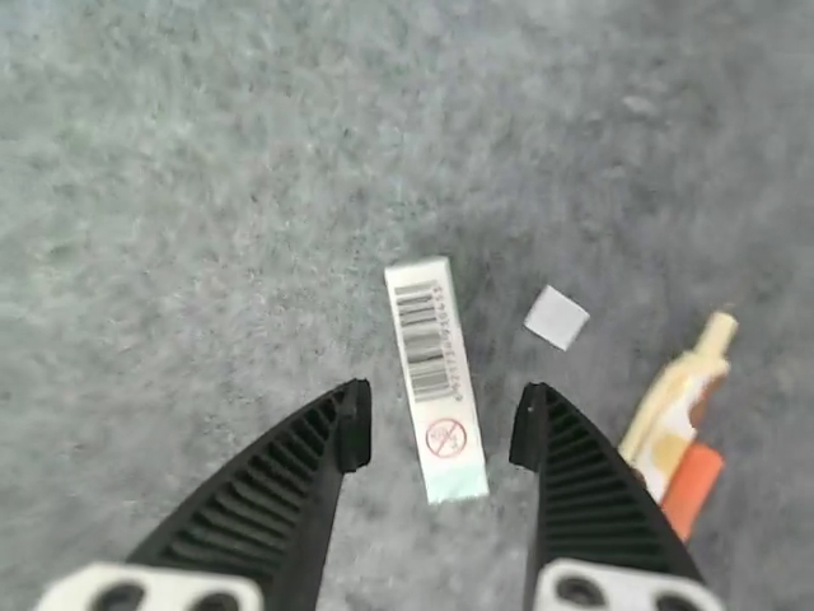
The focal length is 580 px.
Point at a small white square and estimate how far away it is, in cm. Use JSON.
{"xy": [556, 317], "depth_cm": 15.2}
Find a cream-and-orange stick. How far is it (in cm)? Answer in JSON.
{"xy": [676, 425], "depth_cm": 14.5}
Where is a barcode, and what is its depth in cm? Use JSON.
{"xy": [433, 368], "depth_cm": 13.9}
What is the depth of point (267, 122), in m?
0.149
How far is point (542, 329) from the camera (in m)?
0.152
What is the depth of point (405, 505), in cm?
16.1
